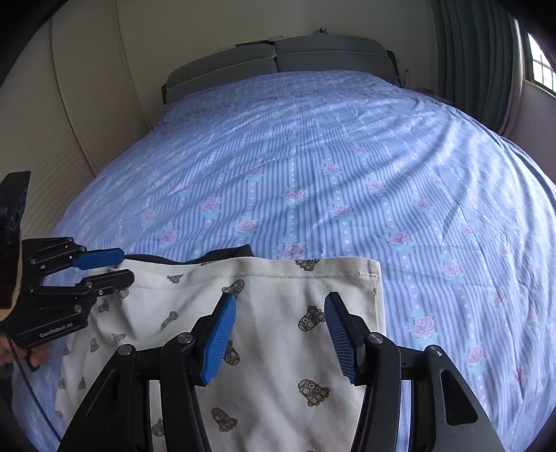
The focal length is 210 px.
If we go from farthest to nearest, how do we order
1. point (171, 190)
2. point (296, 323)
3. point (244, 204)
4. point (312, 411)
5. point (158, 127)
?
point (158, 127) → point (171, 190) → point (244, 204) → point (296, 323) → point (312, 411)

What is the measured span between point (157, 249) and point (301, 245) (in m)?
0.174

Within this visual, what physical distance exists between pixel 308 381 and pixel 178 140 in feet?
2.222

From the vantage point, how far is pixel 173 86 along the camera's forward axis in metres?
1.220

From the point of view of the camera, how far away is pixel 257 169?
0.282m

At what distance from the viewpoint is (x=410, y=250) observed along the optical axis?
17.6cm

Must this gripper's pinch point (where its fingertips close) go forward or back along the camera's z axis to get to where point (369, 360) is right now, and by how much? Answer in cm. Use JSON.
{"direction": "back", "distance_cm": 6.5}

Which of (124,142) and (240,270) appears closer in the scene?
(240,270)

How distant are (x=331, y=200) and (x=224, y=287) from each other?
14.4 cm

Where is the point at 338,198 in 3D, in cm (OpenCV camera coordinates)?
(6.5, -4.6, 23.1)

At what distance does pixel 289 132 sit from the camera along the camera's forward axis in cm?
39.7

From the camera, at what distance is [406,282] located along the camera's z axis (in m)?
0.158

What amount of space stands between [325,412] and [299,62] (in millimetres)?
1703

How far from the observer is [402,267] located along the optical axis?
0.167 m

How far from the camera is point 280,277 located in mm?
171

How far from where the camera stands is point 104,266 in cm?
16.3

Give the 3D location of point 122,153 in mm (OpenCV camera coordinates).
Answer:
(-789, -426, 786)

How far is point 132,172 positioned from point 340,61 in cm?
149.1

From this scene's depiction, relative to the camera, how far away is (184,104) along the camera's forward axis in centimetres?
109.2

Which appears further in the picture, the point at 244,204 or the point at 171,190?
the point at 171,190

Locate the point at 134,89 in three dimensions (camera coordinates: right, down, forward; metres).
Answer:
(-1.433, -1.461, 1.325)

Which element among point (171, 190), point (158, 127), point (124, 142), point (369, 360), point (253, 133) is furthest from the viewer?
point (124, 142)

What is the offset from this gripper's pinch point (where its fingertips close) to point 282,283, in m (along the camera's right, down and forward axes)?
(0.000, -0.002, 0.038)

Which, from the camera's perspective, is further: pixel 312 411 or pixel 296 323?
pixel 296 323

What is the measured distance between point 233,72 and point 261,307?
5.408 feet

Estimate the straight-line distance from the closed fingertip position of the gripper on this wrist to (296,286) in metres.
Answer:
0.037

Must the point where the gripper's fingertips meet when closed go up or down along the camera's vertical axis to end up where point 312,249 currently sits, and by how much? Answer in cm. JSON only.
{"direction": "up", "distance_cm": 2.7}
